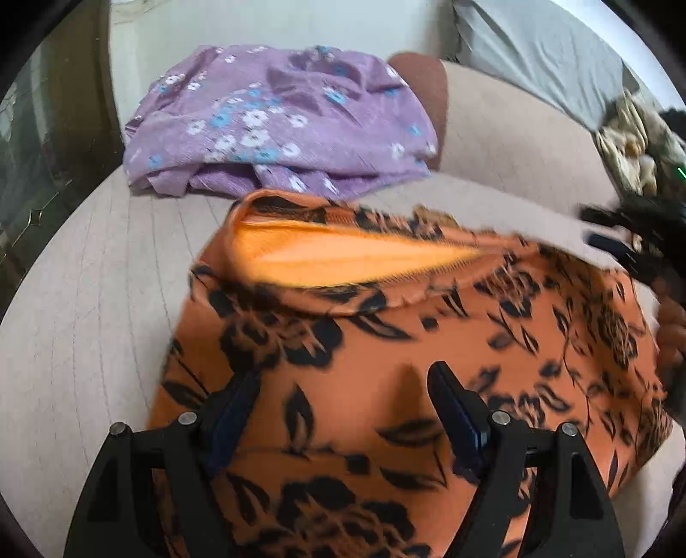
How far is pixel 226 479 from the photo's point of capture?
84mm

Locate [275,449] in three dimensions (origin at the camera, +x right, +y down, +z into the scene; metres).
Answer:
(-0.030, 0.068, 0.099)

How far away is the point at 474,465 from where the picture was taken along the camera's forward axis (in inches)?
2.40

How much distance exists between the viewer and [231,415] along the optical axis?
0.255ft

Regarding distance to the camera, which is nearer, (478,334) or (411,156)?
(478,334)

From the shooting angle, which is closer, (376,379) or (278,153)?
(376,379)

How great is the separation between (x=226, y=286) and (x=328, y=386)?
85 millimetres

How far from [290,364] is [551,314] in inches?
7.98

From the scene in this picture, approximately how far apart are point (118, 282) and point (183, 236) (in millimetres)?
80

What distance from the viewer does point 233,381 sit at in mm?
93

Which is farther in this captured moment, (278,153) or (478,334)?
(278,153)

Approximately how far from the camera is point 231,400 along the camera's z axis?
8.1 centimetres

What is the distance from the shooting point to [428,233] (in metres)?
0.194

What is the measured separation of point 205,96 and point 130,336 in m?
0.399

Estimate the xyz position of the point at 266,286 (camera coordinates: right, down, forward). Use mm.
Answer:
(-41, -4, 141)

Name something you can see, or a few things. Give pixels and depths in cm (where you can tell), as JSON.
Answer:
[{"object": "beige sofa cushion", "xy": [94, 279]}, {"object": "orange black-flowered garment", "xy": [429, 326], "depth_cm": 14.9}]

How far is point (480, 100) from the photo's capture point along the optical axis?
12.39 inches

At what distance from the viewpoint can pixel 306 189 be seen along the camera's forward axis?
251 mm
